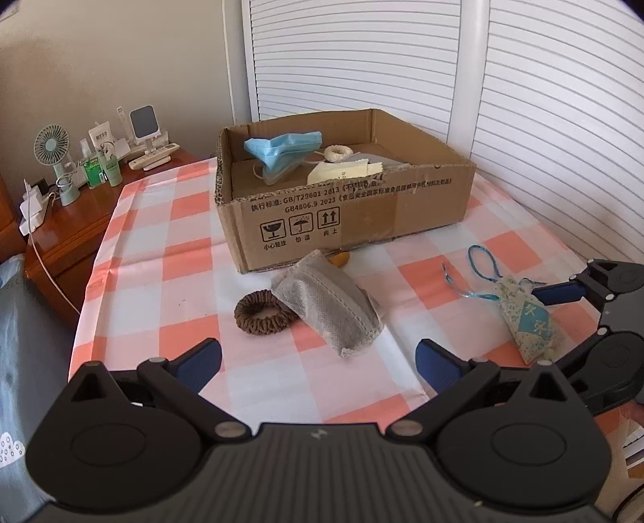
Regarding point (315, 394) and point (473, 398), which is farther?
point (315, 394)

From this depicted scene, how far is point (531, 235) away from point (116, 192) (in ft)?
2.517

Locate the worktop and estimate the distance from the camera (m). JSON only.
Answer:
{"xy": [169, 258], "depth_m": 0.294}

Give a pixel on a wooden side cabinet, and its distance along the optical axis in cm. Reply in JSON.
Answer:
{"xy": [81, 225], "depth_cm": 46.5}

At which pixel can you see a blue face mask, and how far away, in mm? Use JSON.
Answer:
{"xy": [282, 151], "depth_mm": 333}

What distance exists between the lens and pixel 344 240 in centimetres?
27.9

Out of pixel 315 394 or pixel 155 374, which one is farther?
pixel 315 394

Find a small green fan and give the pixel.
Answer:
[52, 149]

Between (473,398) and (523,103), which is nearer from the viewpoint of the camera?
(473,398)

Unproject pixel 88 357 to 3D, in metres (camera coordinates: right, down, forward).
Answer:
(-0.206, 0.078, 0.202)

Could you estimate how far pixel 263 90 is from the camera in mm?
875

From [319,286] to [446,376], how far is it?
134 mm

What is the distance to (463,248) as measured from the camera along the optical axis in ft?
0.953

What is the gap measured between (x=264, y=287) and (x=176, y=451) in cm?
21.6

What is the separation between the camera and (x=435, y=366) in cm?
11.2

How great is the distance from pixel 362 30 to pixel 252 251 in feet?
1.945

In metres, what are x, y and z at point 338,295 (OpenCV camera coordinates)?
(0.015, 0.019, 0.223)

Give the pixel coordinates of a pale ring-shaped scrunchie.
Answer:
[338, 153]

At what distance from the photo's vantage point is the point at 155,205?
37.8cm

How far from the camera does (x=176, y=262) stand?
0.948 feet

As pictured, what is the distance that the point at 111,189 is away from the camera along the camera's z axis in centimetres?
56.6

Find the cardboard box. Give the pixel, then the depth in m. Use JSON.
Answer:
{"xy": [346, 189], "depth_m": 0.241}

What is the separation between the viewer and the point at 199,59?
75.6 centimetres
